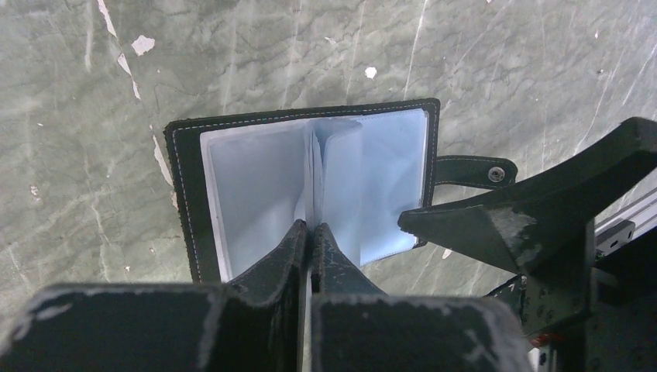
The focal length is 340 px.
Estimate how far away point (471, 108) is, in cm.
23.2
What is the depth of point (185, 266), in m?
0.172
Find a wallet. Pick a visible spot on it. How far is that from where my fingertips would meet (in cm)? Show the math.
Where the fingertips would meet: pixel (313, 227), depth ≈ 14.9 cm
Wallet: pixel (338, 167), depth ≈ 15.8 cm
Ahead = object depth − fingertip depth = 15.8 − 14.9 = 0.9 cm
Right of the fingertips ≈ 1.1 cm
Down from the fingertips ≈ -2.7 cm
Total distance = √(ahead² + right² + down²) = √(0.9² + 1.1² + (-2.7)²) = 3.1 cm
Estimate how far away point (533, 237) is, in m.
0.166
